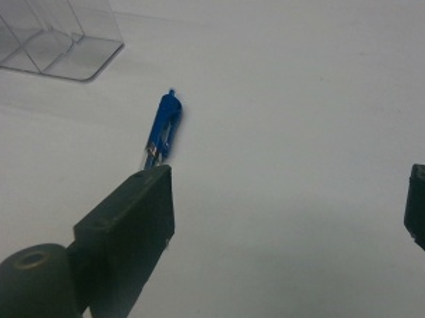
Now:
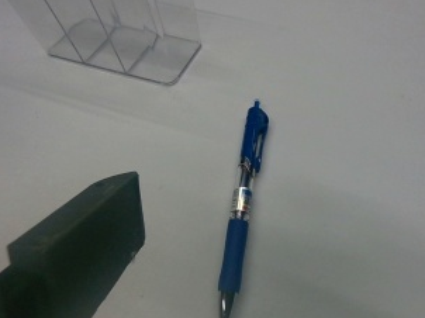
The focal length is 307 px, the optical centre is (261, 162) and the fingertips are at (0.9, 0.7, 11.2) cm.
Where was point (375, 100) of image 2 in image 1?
[294, 84]
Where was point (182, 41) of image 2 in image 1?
[103, 41]
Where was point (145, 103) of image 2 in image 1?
[58, 100]
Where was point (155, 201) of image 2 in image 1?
[54, 193]
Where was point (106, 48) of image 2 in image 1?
[21, 52]
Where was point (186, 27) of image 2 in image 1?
[108, 29]
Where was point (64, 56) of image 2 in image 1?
out of view
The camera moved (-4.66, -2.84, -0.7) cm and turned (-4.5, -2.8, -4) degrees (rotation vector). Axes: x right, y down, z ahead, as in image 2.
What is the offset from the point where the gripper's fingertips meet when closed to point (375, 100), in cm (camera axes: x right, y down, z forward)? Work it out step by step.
Match in image 1: (294, 84)
Lens distortion: small
Without the rotation = (294, 84) rotated by (4.5, 2.8, 4) degrees = (317, 60)
Disparity in x = 317 - 375 = -58 px
Pixels from centre = 317 - 261 = 56 px
Depth = (focal length * move right - pixels from centre * move ahead) / disparity = (307 * (-4.66) - 56 * (-0.7)) / (-58) = (-1430.62 - (-39.2)) / (-58) = -1391.42 / (-58) = 24.0 cm
Right of the camera = (x - centre x) * depth / focal length = (375 - 261) * 24.0 / 307 = 8.9 cm
Down from the camera = (y - centre y) * depth / focal length = (100 - 162) * 24.0 / 307 = -4.8 cm
Offset = (right, down, depth) - fingertips = (8.9, -4.8, 24.0) - (0.9, 0.7, 11.2) = (8.0, -5.5, 12.8) cm
Between the fingers? no
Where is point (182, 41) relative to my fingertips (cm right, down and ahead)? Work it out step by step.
Match in image 1: (103, 41)
Lens distortion: small
Without the rotation = (103, 41) rotated by (4.5, 2.8, 4) degrees = (126, 5)
Disparity in x = 126 - 182 = -56 px
Pixels from centre = 126 - 261 = -135 px
Depth = (focal length * move right - pixels from centre * move ahead) / disparity = (307 * (-4.66) - (-135) * (-0.7)) / (-56) = (-1430.62 - 94.5) / (-56) = -1525.12 / (-56) = 27.2 cm
Right of the camera = (x - centre x) * depth / focal length = (182 - 261) * 27.2 / 307 = -7.0 cm
Down from the camera = (y - centre y) * depth / focal length = (41 - 162) * 27.2 / 307 = -10.7 cm
Offset = (right, down, depth) - fingertips = (-7.0, -10.7, 27.2) - (0.9, 0.7, 11.2) = (-7.9, -11.4, 16.0) cm
Between the fingers? no
